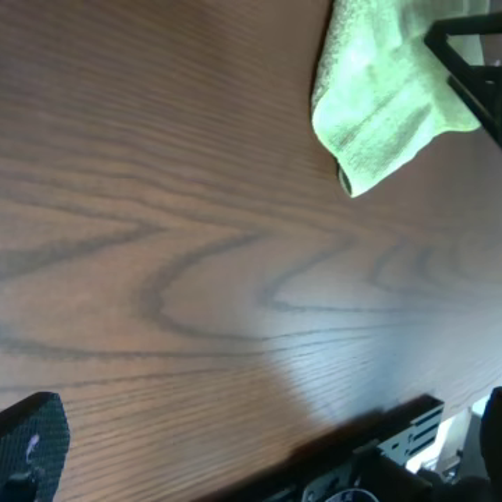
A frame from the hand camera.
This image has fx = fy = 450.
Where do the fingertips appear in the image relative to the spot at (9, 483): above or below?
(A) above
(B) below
(A) above
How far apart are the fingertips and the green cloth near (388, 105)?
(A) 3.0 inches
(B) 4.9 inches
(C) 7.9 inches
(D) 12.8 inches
(D) 12.8 inches
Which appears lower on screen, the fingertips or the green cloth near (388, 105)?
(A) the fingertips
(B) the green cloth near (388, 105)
(A) the fingertips
